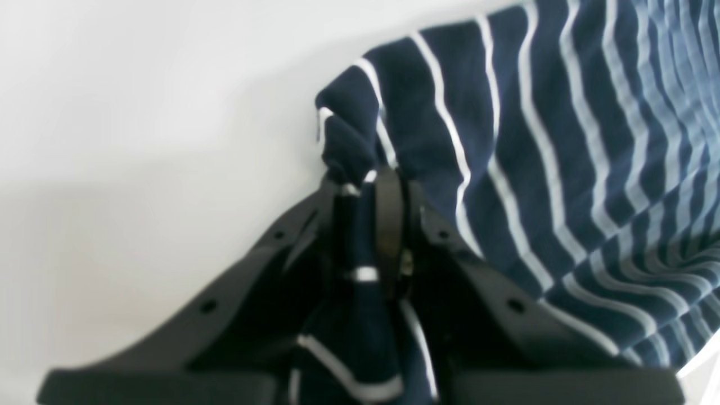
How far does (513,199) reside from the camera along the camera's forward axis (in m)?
0.14

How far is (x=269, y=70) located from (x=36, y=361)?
0.413 ft

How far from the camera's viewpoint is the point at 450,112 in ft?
0.39

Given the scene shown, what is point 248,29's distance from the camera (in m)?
0.10

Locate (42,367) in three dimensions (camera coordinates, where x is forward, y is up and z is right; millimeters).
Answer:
(101, -55, -110)

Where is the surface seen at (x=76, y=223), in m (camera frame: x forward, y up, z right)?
(0.096, -0.005, -0.092)

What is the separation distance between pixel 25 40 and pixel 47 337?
93mm

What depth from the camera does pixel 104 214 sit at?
98mm

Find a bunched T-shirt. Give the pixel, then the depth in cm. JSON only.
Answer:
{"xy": [540, 169], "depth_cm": 14.6}

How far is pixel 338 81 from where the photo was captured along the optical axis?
109 millimetres

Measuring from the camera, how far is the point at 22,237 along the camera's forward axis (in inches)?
3.63

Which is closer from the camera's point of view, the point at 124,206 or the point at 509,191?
the point at 124,206

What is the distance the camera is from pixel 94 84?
0.09 metres

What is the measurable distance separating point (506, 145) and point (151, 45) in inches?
5.50

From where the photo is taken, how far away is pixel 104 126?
9.2cm

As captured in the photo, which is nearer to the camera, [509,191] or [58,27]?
[58,27]

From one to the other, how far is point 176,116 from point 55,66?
3.3 cm
